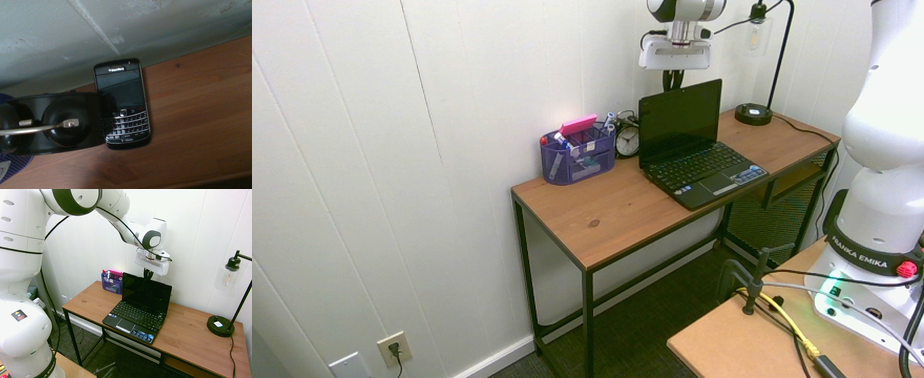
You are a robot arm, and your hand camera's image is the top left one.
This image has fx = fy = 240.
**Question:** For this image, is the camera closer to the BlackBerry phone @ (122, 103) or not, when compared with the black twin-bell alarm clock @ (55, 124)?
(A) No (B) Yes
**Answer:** A

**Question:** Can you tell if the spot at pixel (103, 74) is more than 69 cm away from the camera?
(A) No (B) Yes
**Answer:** A

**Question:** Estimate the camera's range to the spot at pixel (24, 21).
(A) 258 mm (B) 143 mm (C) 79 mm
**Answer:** B

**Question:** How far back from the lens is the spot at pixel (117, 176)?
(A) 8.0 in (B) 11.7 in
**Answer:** B

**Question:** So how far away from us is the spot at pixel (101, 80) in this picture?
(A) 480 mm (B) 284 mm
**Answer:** B

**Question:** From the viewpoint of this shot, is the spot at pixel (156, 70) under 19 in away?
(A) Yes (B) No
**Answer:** A

